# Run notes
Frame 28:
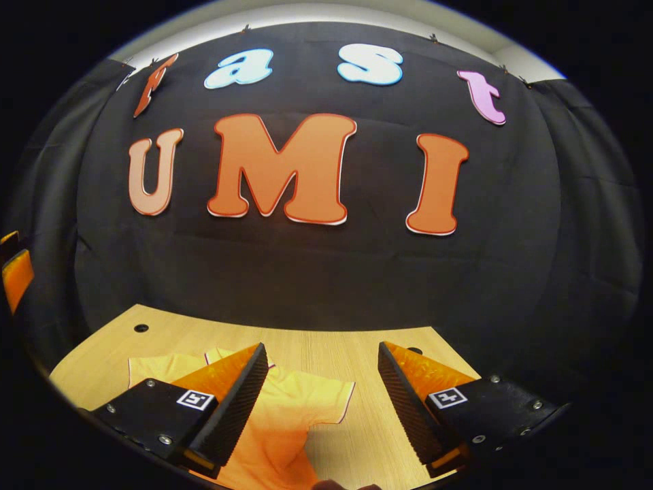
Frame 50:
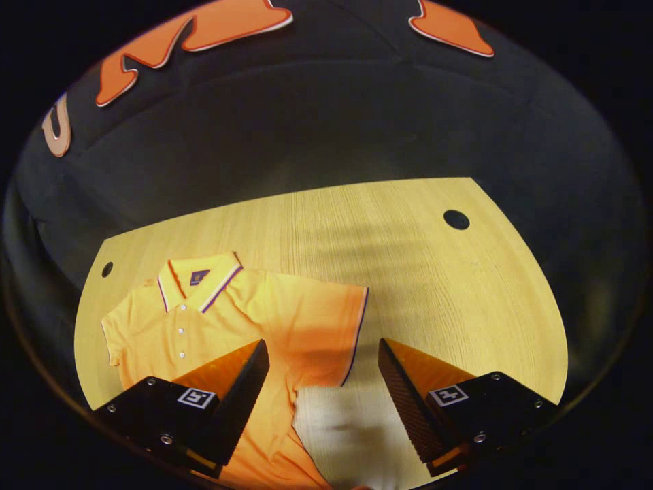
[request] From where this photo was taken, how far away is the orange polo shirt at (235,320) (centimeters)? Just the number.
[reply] 25.3
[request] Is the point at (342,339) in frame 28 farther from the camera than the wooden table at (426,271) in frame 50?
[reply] Yes
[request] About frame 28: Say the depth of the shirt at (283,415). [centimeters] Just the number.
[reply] 27.1
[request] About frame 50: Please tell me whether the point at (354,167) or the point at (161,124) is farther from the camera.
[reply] point at (354,167)
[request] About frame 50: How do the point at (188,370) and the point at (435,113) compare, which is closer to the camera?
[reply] point at (188,370)
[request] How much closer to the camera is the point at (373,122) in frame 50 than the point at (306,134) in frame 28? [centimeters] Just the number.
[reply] 14.3
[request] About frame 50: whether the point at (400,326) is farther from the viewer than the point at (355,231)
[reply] No
